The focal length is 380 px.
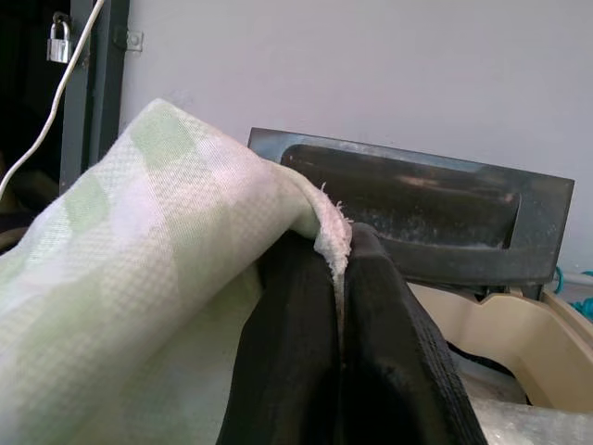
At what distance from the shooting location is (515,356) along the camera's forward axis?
490 mm

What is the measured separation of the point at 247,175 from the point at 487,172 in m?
0.53

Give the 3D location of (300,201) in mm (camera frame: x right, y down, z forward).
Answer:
(1, -3, 73)

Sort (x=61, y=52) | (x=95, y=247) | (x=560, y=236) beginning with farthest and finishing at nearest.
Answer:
(x=61, y=52) → (x=560, y=236) → (x=95, y=247)

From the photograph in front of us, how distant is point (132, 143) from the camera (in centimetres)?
7.5

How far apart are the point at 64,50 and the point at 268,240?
2.615 ft

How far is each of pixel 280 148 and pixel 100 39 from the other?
0.41 metres

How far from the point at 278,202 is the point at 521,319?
533mm

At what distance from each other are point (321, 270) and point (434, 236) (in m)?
0.51

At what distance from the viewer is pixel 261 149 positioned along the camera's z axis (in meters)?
0.62

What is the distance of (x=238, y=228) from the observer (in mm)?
66

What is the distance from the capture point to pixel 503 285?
0.51 m

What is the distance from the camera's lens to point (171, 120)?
74 mm

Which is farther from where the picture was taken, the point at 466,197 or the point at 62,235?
the point at 466,197

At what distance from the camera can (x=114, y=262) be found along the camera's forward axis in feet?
0.20

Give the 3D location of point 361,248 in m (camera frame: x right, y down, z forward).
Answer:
(0.013, 0.006, 0.071)

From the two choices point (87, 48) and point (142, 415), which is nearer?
point (142, 415)

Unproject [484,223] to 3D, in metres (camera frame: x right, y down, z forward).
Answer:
(0.261, 0.006, 0.519)

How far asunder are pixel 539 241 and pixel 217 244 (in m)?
0.55

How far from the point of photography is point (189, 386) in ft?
0.27

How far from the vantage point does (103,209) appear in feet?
0.23

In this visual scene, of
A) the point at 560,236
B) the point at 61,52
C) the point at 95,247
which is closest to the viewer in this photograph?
the point at 95,247

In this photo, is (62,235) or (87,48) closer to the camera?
(62,235)
